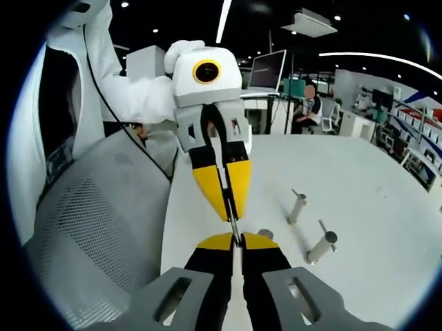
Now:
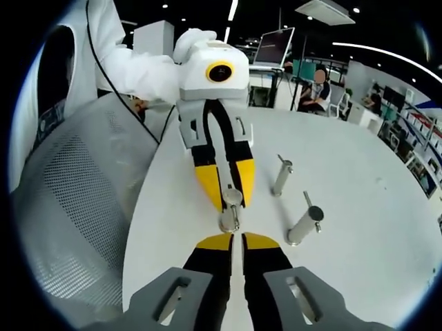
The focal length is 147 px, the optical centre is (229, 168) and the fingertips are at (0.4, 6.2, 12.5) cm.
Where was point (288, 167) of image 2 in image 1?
[302, 200]
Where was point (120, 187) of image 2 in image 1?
[135, 221]
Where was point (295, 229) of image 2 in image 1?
[313, 251]
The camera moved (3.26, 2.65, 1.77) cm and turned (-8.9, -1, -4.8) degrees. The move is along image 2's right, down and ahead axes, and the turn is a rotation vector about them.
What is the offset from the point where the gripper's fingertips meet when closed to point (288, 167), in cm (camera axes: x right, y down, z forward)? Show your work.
In image 1: (302, 200)
Lens distortion: too large to triangulate
Depth by eye: about 18.3 cm
Right of the camera: about 7.7 cm
Down from the camera: about -0.2 cm
From the fingertips = (right, down, depth) - fingertips = (7.7, -0.2, 18.3) - (0.4, 6.2, 12.5) = (7.3, -6.4, 5.8) cm
Between the fingers? no
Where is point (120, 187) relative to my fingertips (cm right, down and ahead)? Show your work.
In image 1: (135, 221)
Lens distortion: too large to triangulate
Depth by eye: about 19.8 cm
Right of the camera: about -18.6 cm
Down from the camera: about 3.3 cm
From the fingertips = (right, down, depth) - fingertips = (-18.6, 3.3, 19.8) - (0.4, 6.2, 12.5) = (-19.0, -2.9, 7.3) cm
Between the fingers? no
